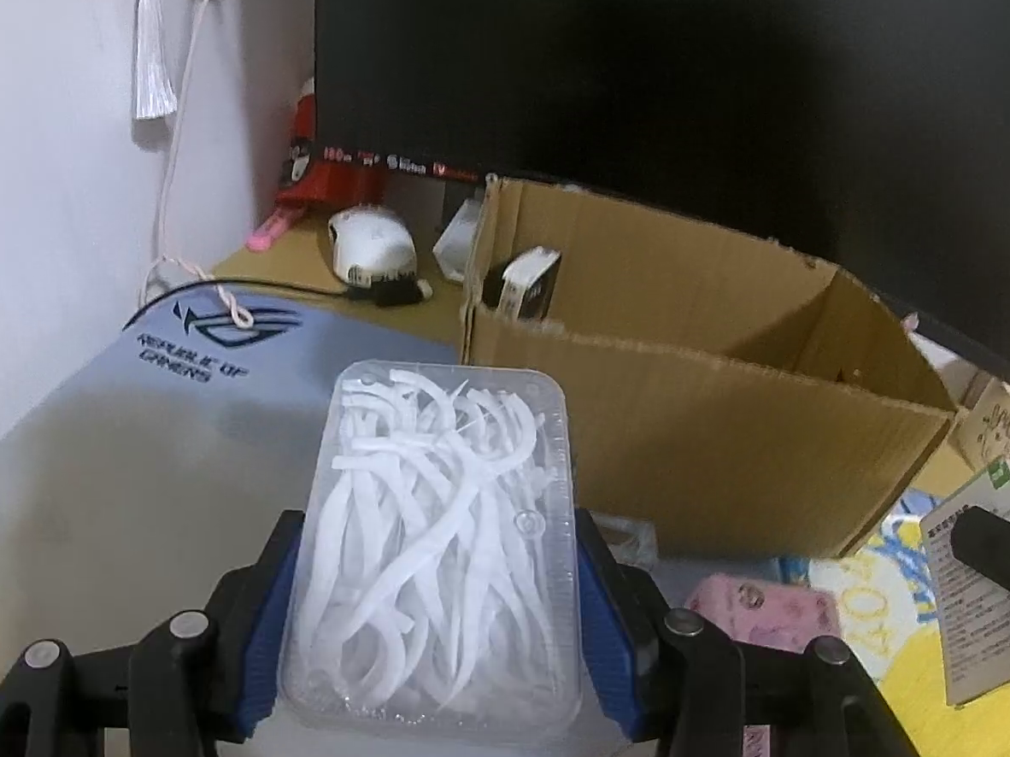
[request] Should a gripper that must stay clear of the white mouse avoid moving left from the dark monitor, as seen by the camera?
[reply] yes
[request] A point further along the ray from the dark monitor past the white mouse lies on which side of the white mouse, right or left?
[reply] left
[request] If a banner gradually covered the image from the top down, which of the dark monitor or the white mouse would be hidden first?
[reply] the dark monitor
